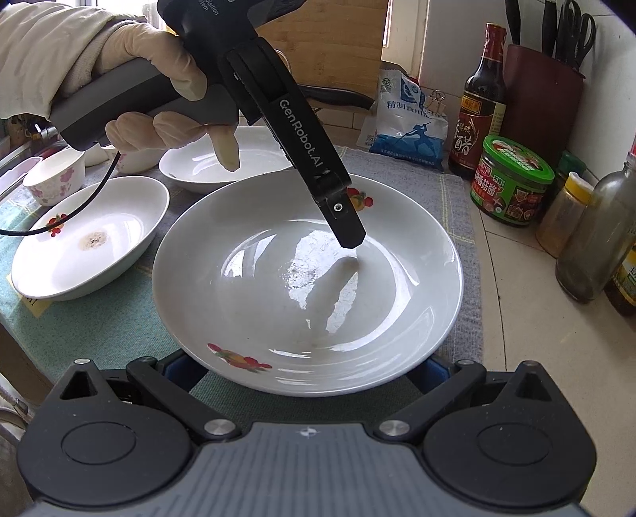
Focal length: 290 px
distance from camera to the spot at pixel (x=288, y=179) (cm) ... 21
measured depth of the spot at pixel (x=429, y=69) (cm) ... 38
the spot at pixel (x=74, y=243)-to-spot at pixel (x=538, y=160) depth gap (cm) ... 4
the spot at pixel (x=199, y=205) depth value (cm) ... 18
